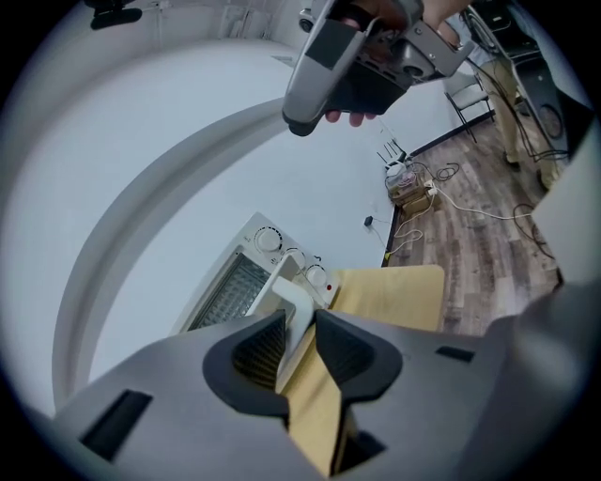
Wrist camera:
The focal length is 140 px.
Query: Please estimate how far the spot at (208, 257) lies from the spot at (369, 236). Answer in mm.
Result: 1083 mm
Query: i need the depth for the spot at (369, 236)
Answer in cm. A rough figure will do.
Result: 106 cm
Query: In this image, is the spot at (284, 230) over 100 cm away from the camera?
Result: No
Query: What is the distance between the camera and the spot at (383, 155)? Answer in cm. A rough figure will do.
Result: 149 cm
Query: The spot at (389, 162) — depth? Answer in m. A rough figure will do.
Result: 1.41 m
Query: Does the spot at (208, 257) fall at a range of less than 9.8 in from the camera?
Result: No
